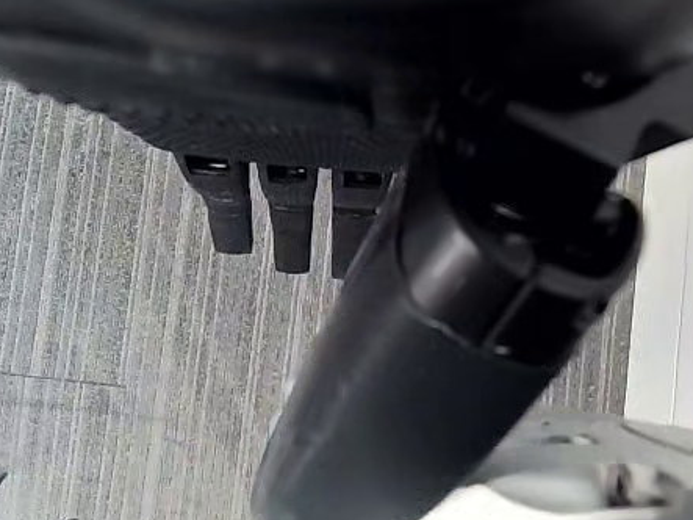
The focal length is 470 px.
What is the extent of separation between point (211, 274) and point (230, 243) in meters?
0.530

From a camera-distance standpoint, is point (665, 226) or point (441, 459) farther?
point (665, 226)

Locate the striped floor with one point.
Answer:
(28,303)

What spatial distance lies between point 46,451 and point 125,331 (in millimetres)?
188

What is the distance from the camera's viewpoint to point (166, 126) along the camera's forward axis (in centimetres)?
6.9

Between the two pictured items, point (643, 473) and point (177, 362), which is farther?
point (177, 362)

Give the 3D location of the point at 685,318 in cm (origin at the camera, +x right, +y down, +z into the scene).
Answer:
(38.1, 6.7, 51.6)

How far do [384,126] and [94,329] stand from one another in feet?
2.284

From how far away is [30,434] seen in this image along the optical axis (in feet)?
2.050

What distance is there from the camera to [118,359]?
0.642m

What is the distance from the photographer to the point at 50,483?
24.11 inches

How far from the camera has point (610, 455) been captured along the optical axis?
0.211 ft

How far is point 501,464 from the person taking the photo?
0.221ft

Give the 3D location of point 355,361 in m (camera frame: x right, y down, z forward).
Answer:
(0.001, 0.013, 0.058)

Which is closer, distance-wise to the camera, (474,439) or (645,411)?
(474,439)

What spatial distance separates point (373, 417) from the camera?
0.060m

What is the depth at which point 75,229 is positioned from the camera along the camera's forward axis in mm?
676

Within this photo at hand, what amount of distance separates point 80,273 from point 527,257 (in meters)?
0.726
